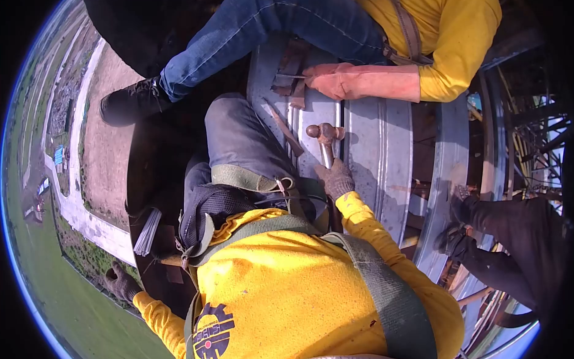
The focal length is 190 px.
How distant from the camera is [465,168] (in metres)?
0.630

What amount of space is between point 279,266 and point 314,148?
0.387m

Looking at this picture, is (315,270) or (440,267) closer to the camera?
(315,270)

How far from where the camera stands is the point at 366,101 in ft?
1.876

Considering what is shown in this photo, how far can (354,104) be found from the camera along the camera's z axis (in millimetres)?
568

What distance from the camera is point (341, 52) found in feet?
1.273

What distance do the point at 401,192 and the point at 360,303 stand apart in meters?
0.567

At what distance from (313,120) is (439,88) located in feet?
1.238

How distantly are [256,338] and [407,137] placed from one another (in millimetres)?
740

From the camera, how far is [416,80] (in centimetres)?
29.5

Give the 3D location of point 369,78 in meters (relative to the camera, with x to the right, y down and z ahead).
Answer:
(0.185, -0.228, 0.351)

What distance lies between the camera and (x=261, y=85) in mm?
527

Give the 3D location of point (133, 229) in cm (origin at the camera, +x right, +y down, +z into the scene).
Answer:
(-49.9, 16.2, 44.3)

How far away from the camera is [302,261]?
247 millimetres

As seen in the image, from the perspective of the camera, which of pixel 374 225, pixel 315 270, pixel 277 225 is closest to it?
pixel 315 270

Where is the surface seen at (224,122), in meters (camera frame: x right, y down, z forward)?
(-0.155, -0.140, 0.434)

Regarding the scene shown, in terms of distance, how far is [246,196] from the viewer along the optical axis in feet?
1.215

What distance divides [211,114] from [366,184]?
52.4cm

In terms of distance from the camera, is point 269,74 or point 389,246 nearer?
point 389,246

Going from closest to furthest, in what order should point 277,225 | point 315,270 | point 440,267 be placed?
1. point 315,270
2. point 277,225
3. point 440,267

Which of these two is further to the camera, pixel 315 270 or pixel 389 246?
pixel 389 246

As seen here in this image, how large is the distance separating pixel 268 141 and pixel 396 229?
1.830 ft

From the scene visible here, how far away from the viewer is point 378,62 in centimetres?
43.7
